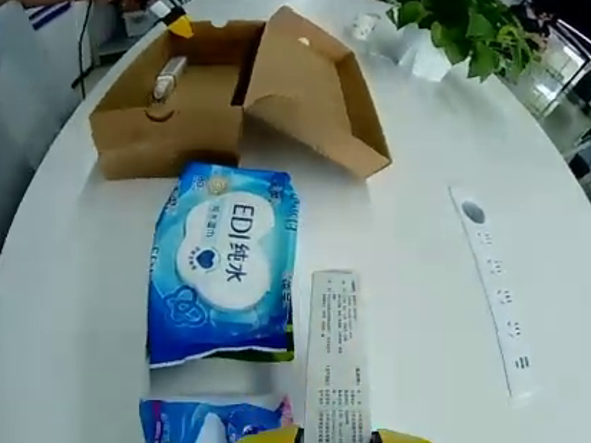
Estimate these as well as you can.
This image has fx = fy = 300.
From this vantage point, how far off is the smaller blue packet at pixel (x=205, y=442)?
(a) 127 mm
(b) 253 mm

(a) 127 mm

Farther one, the spot at pixel (x=527, y=353) or the printed paper strip at pixel (x=337, y=377)?
(a) the printed paper strip at pixel (x=337, y=377)
(b) the spot at pixel (x=527, y=353)

(b) the spot at pixel (x=527, y=353)

The spot at pixel (x=581, y=191) nearer to the lens than the spot at pixel (x=213, y=207)?
(a) Yes
(b) No

(b) No

Which would the camera see as farther away: the spot at pixel (x=357, y=366) or the spot at pixel (x=409, y=156)?
(a) the spot at pixel (x=409, y=156)
(b) the spot at pixel (x=357, y=366)

(a) the spot at pixel (x=409, y=156)

Quick one: depth of the spot at pixel (x=281, y=141)?
(a) 808 mm
(b) 372 mm

(b) 372 mm

How far is the spot at pixel (x=425, y=198) from where the picture was taken?
(a) 169 mm
(b) 782 mm
(c) 363 mm
(d) 78 mm

(c) 363 mm

